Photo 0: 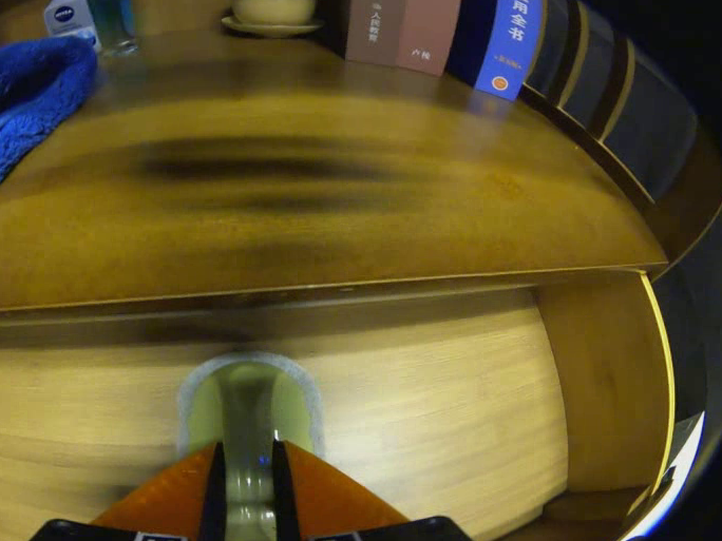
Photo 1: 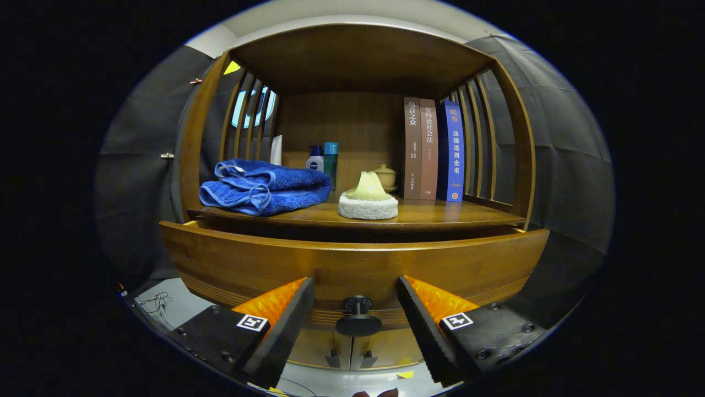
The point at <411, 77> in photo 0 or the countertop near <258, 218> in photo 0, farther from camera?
The point at <411, 77> in photo 0
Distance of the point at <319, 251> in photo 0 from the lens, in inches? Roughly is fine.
4 inches
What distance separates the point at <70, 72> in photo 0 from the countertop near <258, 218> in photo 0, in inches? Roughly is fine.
6 inches
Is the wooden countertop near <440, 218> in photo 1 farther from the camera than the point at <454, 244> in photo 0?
Yep
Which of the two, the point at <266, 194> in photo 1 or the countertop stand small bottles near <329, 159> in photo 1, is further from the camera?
The countertop stand small bottles near <329, 159> in photo 1
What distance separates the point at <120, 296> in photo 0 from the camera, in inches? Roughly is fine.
3 inches
